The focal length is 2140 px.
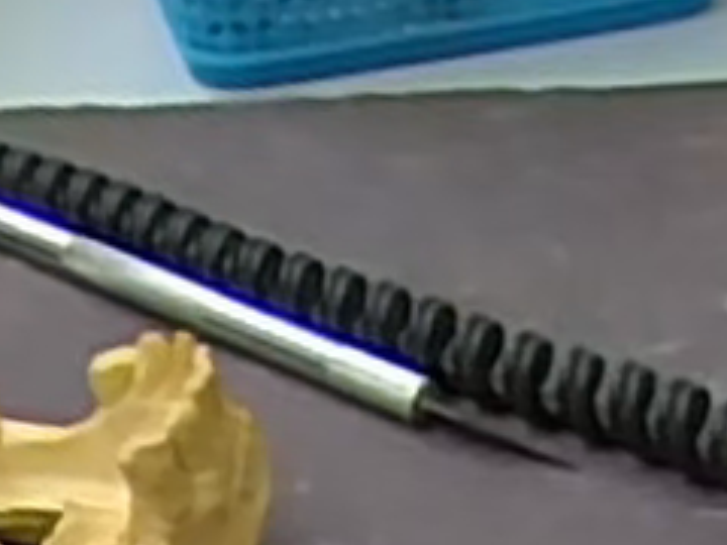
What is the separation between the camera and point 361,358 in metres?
0.364

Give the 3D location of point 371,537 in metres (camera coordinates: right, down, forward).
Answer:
(0.001, 0.040, 0.332)

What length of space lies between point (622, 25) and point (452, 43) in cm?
4.1

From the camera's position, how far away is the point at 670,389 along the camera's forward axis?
0.340 meters

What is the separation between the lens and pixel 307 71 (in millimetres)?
480

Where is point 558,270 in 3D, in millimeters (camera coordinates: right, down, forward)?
(36, 0, 402)

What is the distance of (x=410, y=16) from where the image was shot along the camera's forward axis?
1.589 ft

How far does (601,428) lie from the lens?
347 millimetres

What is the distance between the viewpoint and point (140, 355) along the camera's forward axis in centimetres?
31.8

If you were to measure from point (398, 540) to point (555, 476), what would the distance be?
0.030 meters

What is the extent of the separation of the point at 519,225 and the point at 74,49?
23.2cm

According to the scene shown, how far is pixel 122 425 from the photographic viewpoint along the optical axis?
321 mm

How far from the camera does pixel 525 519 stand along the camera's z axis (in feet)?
1.095

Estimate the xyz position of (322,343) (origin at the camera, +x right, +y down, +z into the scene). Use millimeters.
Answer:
(-7, 12, 368)

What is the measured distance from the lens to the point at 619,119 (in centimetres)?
45.1

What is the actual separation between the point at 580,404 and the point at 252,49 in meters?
0.160

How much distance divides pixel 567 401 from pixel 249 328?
2.37 inches
